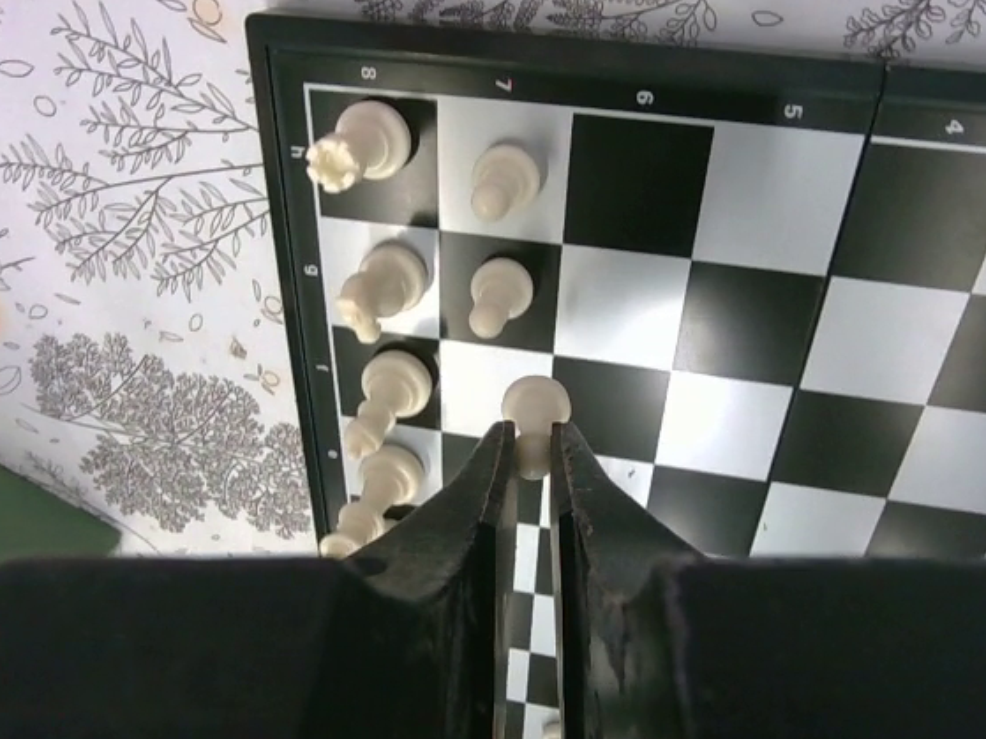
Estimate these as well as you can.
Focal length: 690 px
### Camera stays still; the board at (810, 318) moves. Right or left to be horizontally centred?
Left

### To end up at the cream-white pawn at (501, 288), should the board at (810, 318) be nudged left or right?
Left

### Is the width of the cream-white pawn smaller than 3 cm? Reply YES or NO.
YES

